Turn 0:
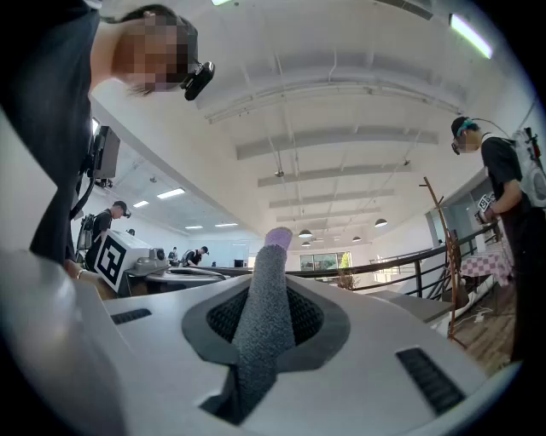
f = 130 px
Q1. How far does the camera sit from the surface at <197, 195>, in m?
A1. 2.12 m, roughly.

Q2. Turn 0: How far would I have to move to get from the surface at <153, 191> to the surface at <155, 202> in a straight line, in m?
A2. Looks like 0.92 m.

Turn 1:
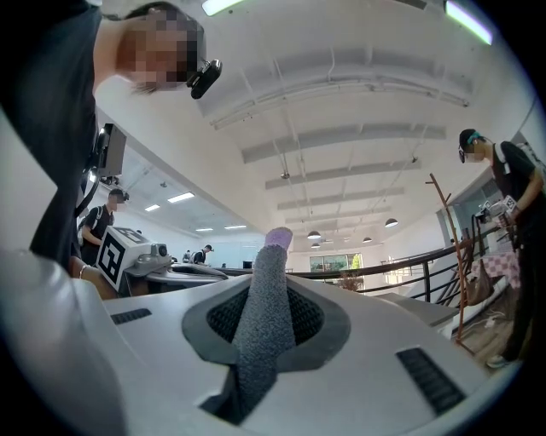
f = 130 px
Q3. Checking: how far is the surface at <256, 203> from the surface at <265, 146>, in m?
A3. Approximately 1.68 m.

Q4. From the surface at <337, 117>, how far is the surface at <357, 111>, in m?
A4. Straight line: 0.43 m.

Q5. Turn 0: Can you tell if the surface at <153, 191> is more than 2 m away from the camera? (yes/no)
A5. Yes

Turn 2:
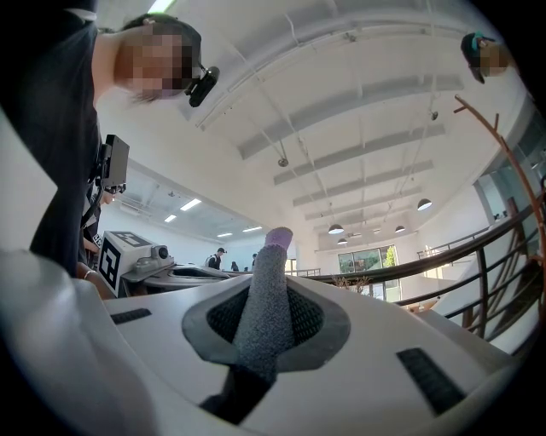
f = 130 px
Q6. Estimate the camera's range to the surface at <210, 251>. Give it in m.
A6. Estimated at 6.47 m.

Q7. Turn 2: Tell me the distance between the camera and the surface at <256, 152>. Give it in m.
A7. About 2.82 m from the camera.

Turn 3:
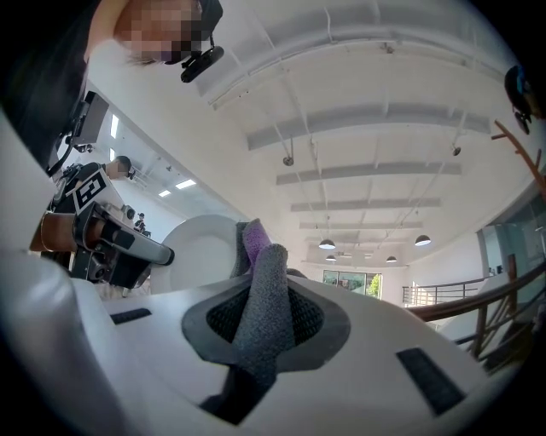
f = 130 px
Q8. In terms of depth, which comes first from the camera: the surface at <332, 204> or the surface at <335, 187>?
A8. The closer one is the surface at <335, 187>.

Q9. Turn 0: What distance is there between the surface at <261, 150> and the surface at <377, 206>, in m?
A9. About 6.30 m, straight-line.

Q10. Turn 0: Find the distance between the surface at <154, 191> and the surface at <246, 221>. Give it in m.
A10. Close to 4.33 m.

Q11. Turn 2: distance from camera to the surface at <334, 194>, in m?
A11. About 4.55 m from the camera.

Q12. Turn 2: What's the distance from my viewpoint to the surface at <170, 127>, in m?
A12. It's about 1.58 m away.

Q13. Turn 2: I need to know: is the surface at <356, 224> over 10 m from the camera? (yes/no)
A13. No

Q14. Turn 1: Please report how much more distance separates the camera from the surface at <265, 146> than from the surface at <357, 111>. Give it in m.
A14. 1.05 m more distance.

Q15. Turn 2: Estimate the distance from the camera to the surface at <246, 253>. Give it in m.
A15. Maybe 6.19 m.

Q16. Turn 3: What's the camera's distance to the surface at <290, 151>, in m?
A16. 2.77 m, roughly.

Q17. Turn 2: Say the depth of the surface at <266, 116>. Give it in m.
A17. About 2.19 m from the camera.

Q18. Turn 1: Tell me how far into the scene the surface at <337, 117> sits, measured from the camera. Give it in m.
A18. About 2.11 m.

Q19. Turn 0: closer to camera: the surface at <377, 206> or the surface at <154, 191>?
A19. It's the surface at <154, 191>.

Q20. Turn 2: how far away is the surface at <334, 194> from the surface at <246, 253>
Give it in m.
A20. It's about 4.83 m.

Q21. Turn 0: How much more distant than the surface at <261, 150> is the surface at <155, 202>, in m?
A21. 2.02 m, approximately.

